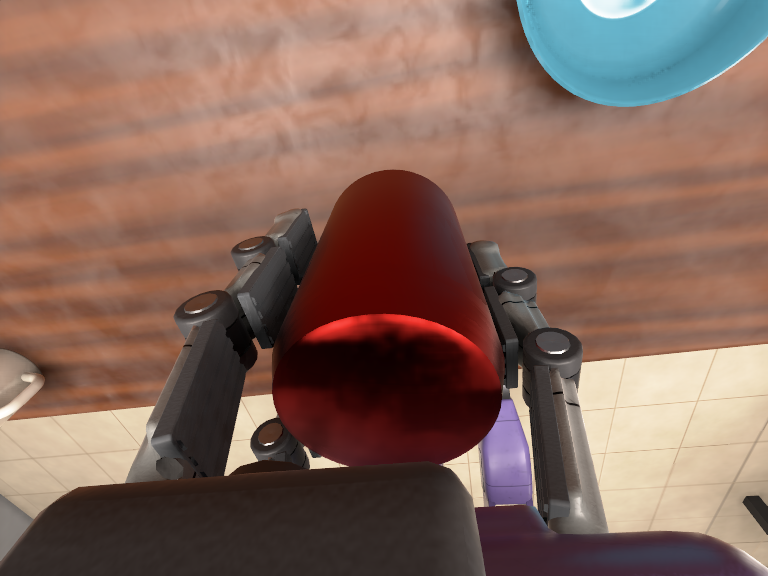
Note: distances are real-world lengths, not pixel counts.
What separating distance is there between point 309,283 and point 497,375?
5.5 centimetres

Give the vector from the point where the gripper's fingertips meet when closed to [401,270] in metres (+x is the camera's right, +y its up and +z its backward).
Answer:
(-0.001, 0.008, 0.061)

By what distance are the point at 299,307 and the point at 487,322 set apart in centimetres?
4.8

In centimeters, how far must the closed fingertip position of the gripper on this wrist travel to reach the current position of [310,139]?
21.2

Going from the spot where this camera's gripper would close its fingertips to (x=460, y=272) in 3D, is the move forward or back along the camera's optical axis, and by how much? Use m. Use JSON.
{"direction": "back", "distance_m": 0.048}

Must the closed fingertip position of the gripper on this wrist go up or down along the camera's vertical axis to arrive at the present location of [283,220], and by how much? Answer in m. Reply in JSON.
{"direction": "up", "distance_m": 0.029}

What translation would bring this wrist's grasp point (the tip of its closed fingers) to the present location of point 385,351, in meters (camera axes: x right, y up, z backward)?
(-0.005, -0.011, 0.067)

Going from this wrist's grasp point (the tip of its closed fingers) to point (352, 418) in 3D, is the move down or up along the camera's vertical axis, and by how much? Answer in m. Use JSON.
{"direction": "down", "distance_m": 0.032}

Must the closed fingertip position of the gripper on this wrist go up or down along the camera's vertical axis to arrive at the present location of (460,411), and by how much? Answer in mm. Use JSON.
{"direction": "down", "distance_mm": 29}

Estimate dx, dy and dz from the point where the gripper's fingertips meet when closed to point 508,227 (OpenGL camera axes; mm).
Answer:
(111, 60, -191)

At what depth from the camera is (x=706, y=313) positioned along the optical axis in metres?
0.388

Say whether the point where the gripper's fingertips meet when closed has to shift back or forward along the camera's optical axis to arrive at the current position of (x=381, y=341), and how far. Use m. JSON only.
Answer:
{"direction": "back", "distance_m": 0.069}

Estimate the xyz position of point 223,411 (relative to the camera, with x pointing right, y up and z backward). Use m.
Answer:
(-0.035, -0.027, -0.082)

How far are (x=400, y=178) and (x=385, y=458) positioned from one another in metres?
0.111

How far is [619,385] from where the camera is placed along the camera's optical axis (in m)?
1.516

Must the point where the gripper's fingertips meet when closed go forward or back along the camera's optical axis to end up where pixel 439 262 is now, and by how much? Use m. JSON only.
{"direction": "back", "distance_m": 0.051}

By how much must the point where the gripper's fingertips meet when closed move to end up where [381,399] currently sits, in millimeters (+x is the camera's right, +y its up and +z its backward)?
(-6, -25, 59)

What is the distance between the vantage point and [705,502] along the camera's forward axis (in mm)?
1938

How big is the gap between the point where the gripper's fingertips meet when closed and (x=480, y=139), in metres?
0.210

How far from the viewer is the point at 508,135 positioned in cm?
30.3
